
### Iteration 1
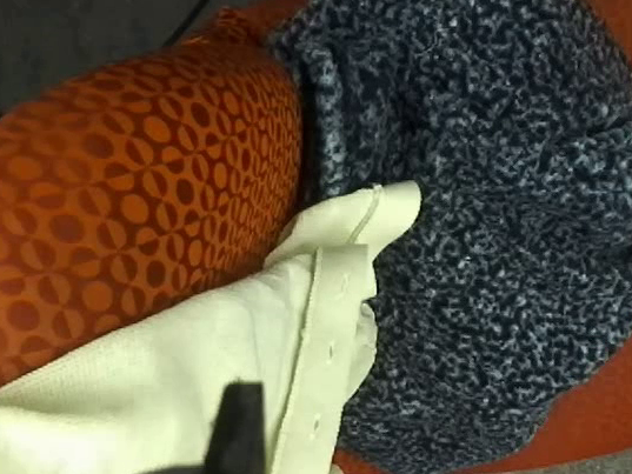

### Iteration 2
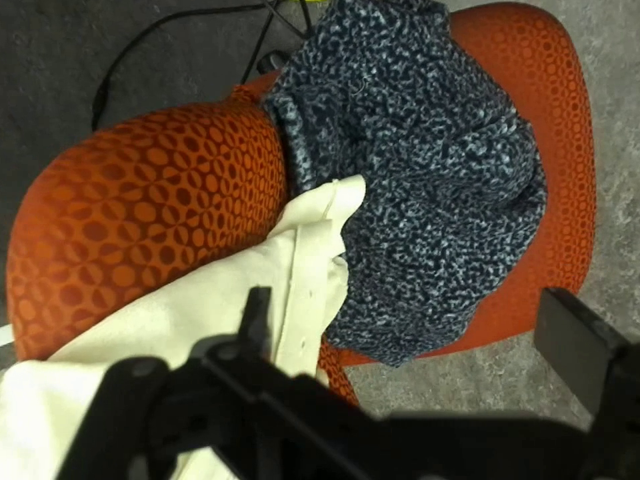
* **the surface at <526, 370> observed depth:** 137.5 cm
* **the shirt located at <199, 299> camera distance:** 30.6 cm
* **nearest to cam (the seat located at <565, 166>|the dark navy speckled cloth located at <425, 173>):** The dark navy speckled cloth
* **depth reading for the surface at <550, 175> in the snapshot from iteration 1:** 62.1 cm
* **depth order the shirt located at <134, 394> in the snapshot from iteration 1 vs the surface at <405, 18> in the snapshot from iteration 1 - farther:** The surface at <405, 18> in the snapshot from iteration 1
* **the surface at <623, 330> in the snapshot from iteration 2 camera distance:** 133.1 cm
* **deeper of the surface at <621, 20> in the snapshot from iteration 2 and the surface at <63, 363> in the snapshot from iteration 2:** The surface at <621, 20> in the snapshot from iteration 2
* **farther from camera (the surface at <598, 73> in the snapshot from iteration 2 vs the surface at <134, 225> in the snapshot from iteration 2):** The surface at <598, 73> in the snapshot from iteration 2
